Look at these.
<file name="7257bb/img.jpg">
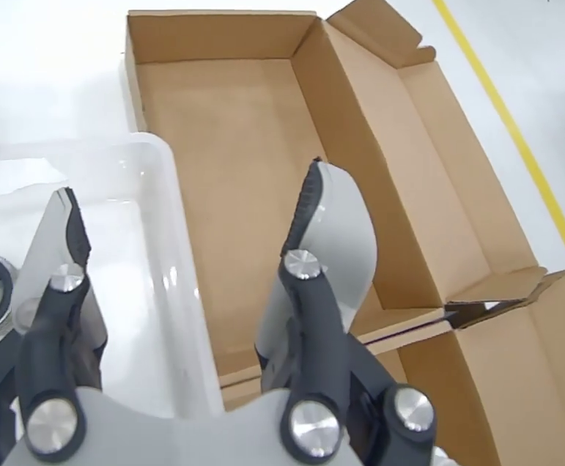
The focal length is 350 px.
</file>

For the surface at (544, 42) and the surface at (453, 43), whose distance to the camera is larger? The surface at (544, 42)
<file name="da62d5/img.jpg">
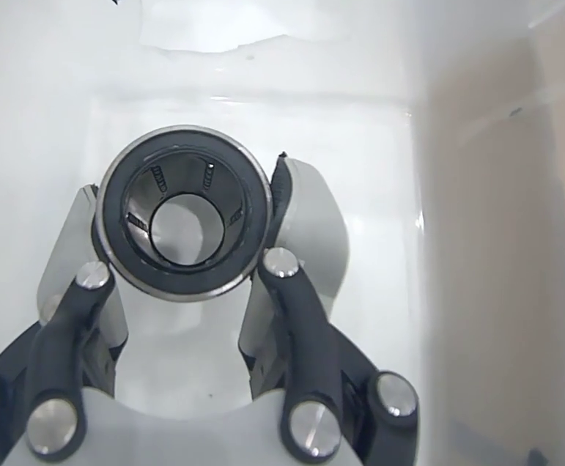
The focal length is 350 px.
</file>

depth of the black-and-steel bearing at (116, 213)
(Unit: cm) About 9.8 centimeters
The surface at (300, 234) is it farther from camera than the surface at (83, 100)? No
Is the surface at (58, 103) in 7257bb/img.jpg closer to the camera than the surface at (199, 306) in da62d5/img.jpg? No
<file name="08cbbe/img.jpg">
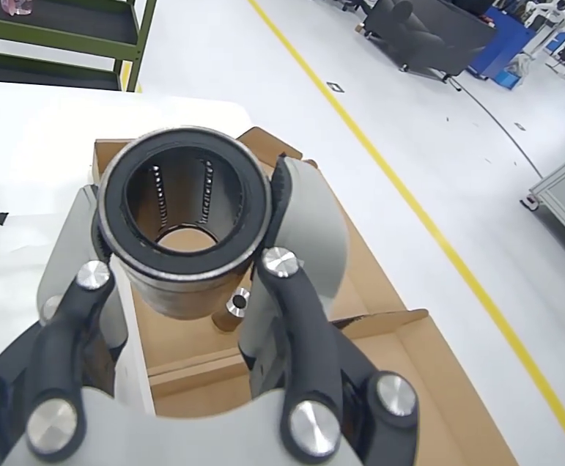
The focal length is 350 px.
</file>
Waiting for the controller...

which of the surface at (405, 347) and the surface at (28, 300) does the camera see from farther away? The surface at (405, 347)
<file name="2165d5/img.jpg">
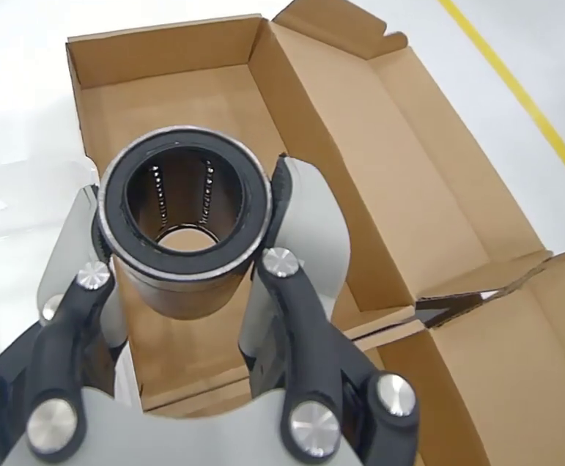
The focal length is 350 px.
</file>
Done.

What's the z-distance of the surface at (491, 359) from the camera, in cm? About 31.9 centimeters
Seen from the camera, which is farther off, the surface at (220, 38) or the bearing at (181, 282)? The surface at (220, 38)
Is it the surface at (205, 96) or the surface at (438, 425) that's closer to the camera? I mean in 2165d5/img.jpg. The surface at (438, 425)
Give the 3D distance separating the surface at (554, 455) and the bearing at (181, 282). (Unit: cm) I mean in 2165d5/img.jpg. About 36.9 centimeters
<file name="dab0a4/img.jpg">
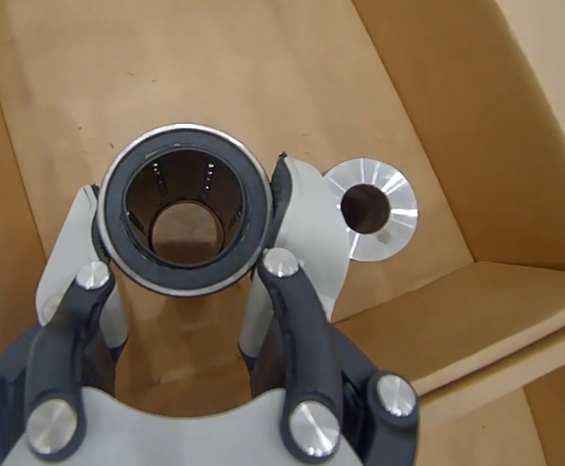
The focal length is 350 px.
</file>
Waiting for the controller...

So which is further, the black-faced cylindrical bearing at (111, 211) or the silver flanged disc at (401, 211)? The silver flanged disc
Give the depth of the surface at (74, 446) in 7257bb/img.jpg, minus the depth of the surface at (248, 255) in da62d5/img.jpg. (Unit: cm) -5.3 centimeters
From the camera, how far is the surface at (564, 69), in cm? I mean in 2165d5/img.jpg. About 175.8 centimeters
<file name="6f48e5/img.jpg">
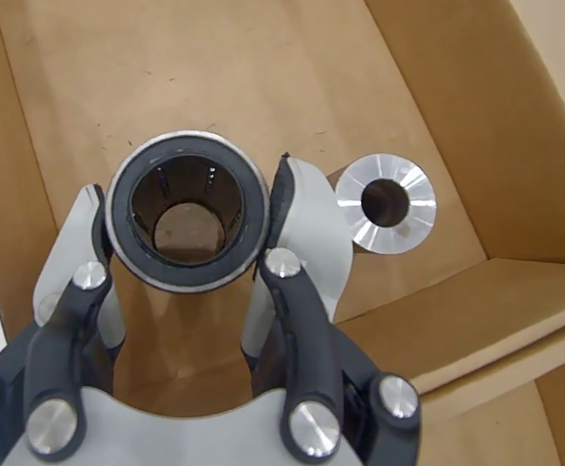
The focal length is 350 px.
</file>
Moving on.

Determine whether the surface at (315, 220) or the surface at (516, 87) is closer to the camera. The surface at (315, 220)
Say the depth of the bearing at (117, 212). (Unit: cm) About 9.9 centimeters
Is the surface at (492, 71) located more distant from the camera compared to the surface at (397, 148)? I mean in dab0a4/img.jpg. No
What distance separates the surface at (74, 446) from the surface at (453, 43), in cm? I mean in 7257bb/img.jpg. About 202.3 centimeters
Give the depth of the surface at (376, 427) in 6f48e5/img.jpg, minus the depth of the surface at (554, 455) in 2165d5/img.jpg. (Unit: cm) -24.9 centimeters
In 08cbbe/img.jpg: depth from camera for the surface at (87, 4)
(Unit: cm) About 102.4 centimeters
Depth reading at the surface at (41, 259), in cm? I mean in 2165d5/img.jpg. About 27.0 centimeters
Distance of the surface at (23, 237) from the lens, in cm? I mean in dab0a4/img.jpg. About 13.8 centimeters
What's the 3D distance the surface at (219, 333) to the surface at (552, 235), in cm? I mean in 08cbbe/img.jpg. About 270.9 centimeters
